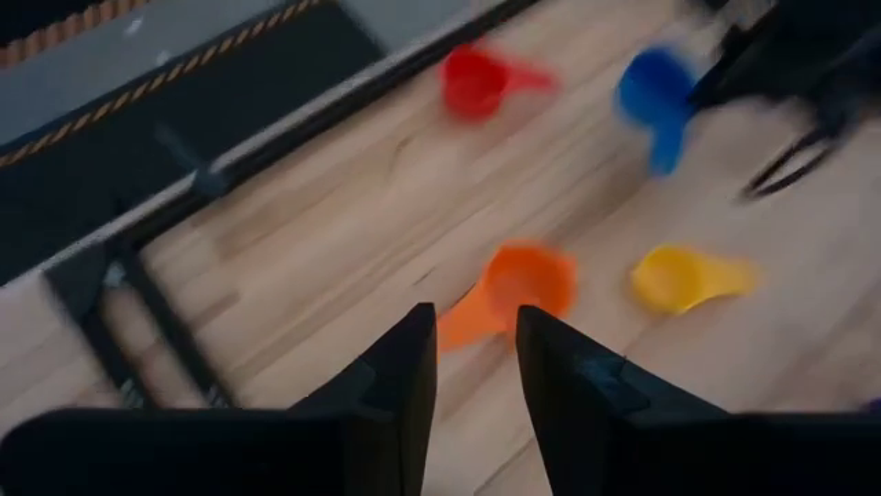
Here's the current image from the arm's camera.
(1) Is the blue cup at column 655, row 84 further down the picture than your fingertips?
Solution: no
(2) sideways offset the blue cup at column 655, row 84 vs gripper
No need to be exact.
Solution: right: 20 cm
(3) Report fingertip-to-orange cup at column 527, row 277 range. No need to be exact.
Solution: 34 cm
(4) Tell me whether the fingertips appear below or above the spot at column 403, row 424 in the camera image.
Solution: above
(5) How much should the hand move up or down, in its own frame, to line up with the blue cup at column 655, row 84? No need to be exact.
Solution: up: 6 cm
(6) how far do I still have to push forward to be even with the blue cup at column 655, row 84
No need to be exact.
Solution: 37 cm
